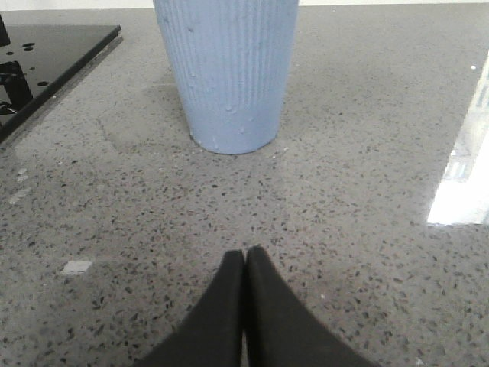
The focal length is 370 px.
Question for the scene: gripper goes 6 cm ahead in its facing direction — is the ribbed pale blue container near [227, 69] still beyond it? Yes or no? Yes
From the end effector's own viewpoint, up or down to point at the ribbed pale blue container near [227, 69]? Up
